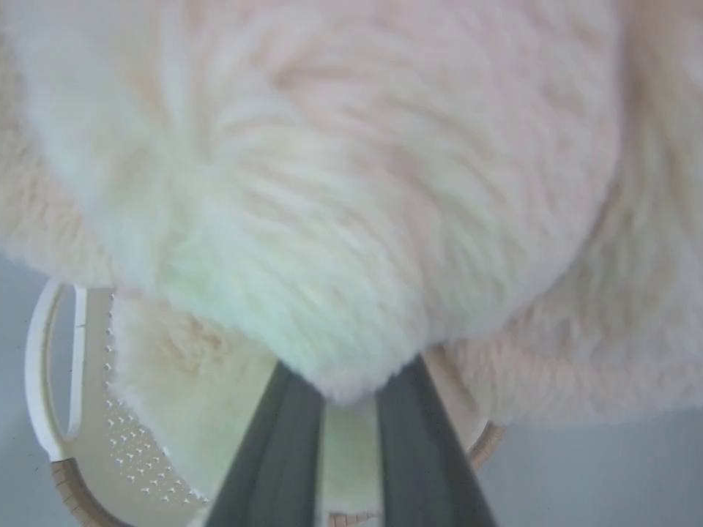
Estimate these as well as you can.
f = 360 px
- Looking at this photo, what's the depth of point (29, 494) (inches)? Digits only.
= 12.1
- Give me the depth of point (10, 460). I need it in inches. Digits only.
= 12.2
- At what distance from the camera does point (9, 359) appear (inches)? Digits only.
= 13.0
